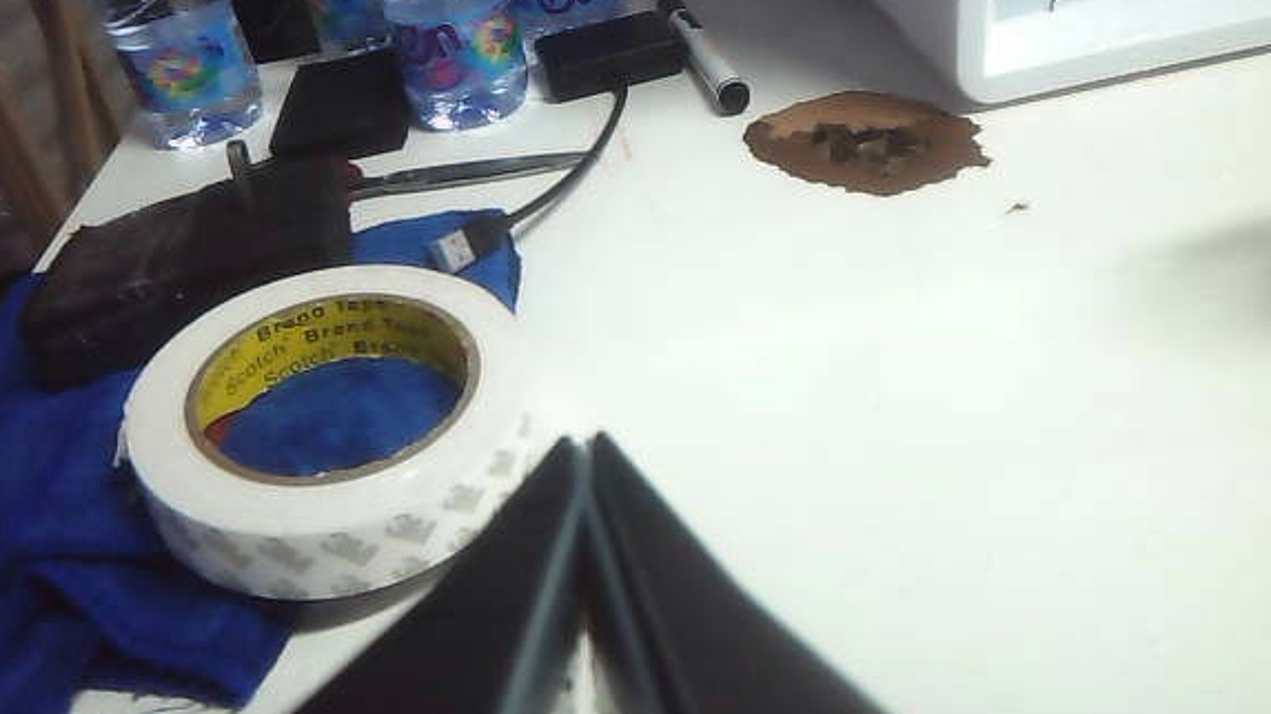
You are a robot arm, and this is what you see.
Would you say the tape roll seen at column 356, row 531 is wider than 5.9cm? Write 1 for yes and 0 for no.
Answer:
1
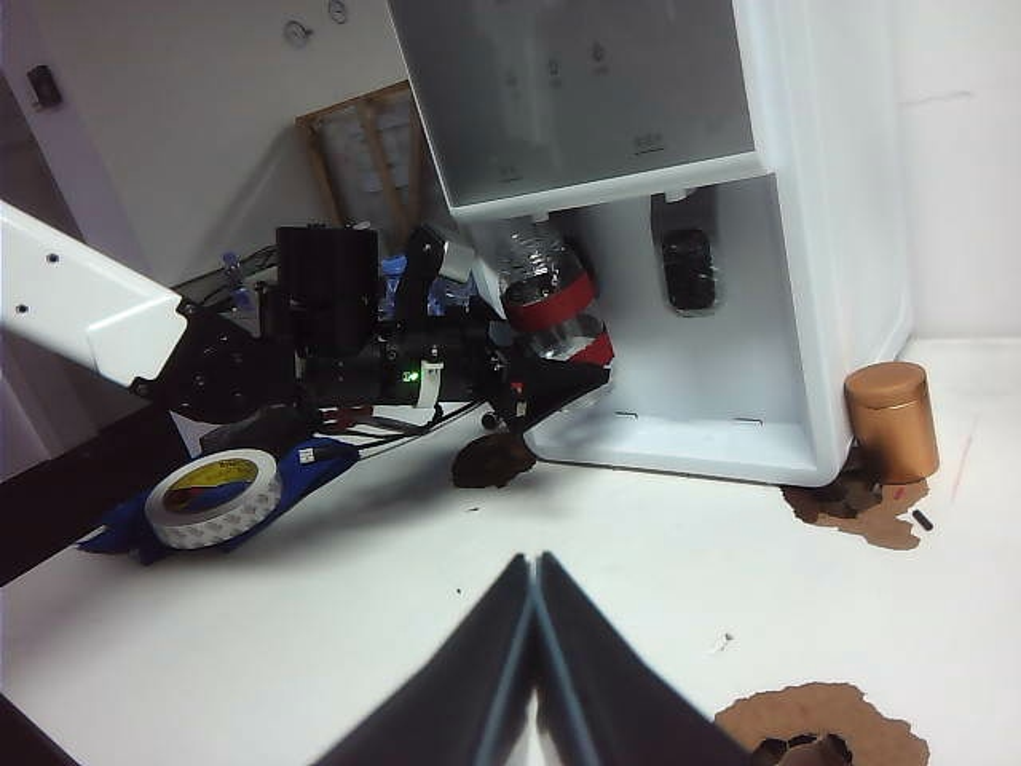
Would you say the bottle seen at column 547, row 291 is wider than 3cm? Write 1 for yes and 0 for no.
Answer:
1
